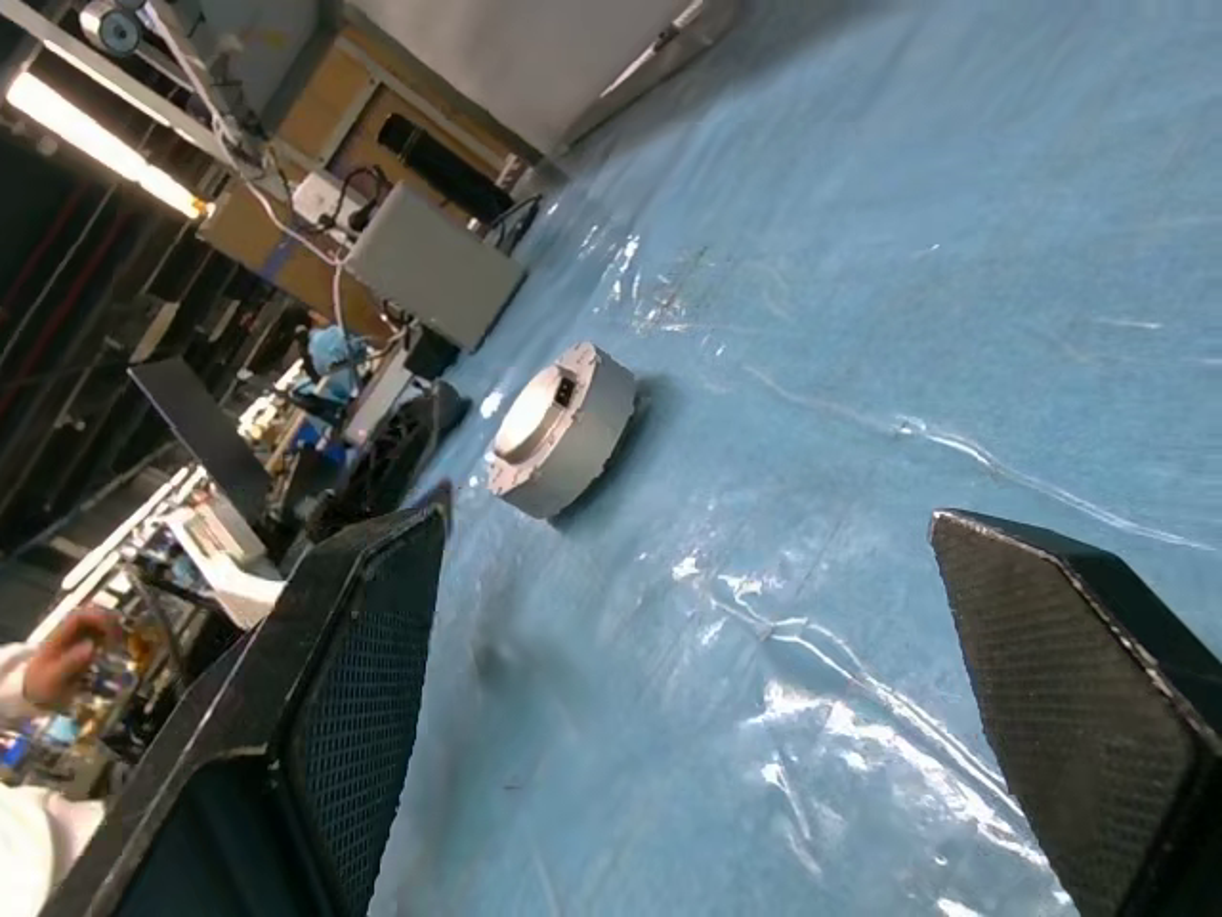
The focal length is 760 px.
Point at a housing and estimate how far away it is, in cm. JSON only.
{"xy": [558, 430], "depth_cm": 33.3}
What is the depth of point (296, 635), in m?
0.07
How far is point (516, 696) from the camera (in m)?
0.31
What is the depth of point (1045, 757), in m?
0.08
